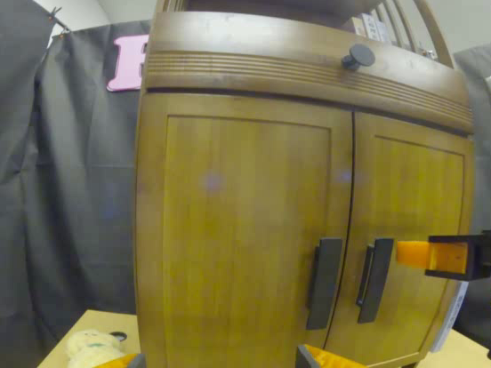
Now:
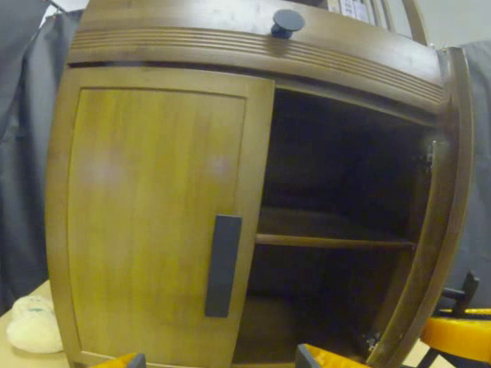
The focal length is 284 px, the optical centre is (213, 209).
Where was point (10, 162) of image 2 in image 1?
[32, 191]
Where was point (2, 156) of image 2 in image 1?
[23, 185]
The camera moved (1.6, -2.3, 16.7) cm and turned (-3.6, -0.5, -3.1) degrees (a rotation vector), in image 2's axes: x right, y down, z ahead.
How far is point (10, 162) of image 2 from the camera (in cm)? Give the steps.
In image 1: (32, 191)
Lens distortion: too large to triangulate
Depth ≈ 88.6 cm
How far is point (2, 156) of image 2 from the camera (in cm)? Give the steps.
In image 1: (23, 185)
Lens distortion: too large to triangulate
Depth ≈ 87.5 cm
